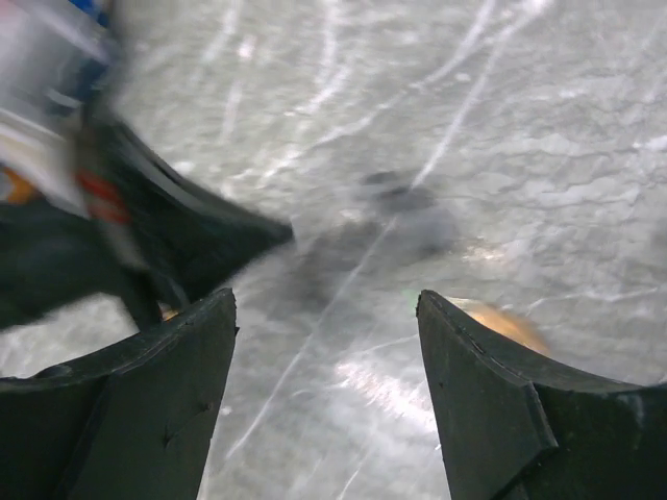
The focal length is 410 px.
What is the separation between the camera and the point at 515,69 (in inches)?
8.78

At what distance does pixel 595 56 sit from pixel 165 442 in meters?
0.243

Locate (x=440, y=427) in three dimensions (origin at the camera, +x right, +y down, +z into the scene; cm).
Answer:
(2.9, 5.2, 11.8)

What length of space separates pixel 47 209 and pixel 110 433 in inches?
5.90

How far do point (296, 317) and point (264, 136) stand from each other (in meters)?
0.145

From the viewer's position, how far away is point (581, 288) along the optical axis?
191 millimetres

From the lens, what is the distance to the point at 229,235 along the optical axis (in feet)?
0.751

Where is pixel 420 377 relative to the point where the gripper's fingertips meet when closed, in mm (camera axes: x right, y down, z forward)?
(49, 53, 76)

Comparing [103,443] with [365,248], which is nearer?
[103,443]

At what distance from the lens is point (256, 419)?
28.4 cm

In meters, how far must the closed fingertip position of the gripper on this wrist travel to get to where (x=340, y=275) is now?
0.115

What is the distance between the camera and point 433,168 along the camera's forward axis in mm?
241

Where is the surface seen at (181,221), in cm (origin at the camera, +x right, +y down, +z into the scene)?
(-7.9, -1.3, 20.2)

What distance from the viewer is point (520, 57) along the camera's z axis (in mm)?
222

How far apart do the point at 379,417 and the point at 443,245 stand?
0.345 feet

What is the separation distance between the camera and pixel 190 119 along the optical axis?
38.2 centimetres

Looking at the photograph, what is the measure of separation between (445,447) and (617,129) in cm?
17.1

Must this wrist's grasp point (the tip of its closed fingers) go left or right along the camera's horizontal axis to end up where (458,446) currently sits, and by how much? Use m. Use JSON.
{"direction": "right", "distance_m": 0.034}

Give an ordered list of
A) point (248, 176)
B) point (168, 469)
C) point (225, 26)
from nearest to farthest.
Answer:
point (168, 469) → point (248, 176) → point (225, 26)

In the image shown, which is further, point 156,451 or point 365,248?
point 365,248

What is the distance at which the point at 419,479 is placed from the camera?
217 millimetres

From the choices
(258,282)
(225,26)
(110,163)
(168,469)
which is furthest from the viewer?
(225,26)

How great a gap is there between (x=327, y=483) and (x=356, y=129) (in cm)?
22.5

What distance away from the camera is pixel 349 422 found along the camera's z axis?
0.245m

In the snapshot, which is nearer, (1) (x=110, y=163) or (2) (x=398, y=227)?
(1) (x=110, y=163)

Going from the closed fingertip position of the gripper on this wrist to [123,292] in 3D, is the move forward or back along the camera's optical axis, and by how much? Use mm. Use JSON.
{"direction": "forward", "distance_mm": 40}

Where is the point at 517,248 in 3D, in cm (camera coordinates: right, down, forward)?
(9.0, 0.0, 20.8)
